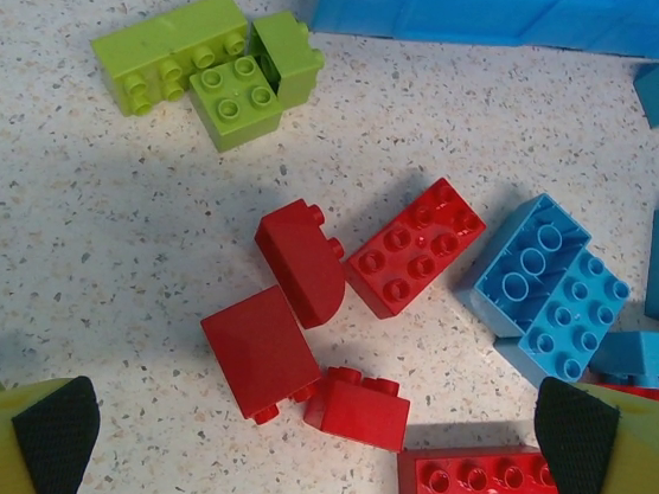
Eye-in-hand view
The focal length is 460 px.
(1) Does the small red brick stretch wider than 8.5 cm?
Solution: no
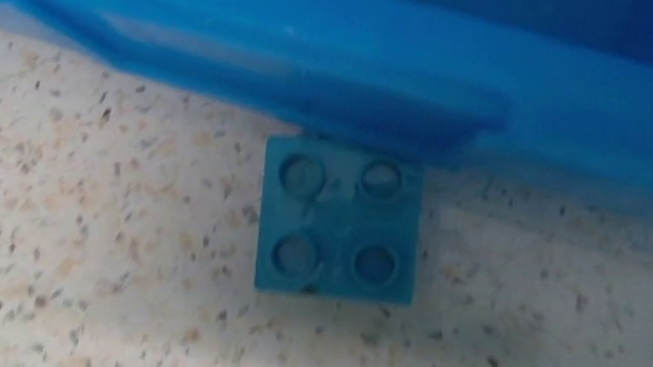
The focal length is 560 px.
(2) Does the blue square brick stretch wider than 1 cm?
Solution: yes
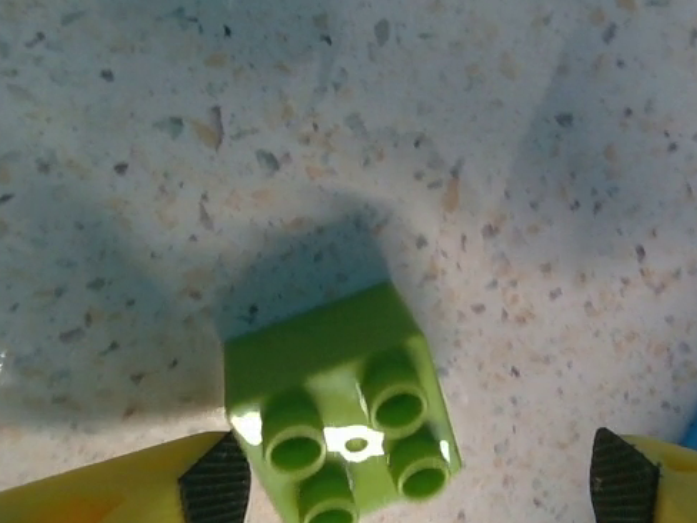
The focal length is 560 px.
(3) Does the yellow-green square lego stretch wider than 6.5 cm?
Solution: no
